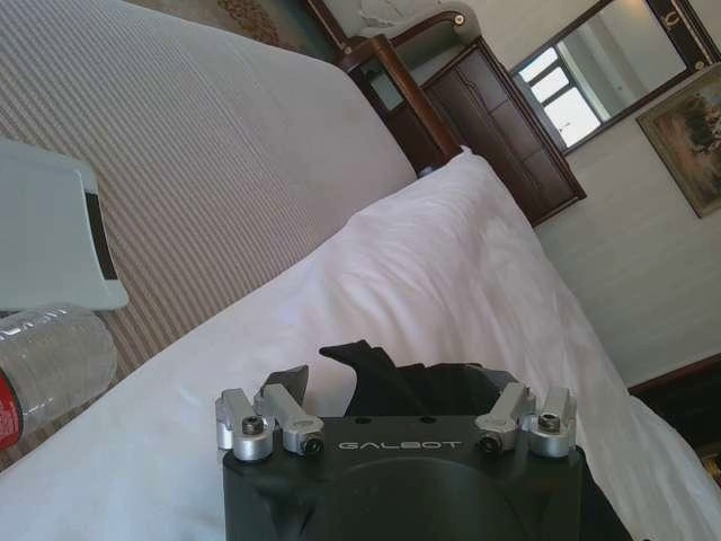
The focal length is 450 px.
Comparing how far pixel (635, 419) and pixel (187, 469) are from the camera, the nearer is pixel (187, 469).
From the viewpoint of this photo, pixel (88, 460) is 16.7cm away.
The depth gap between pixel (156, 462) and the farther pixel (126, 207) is 23.8cm.
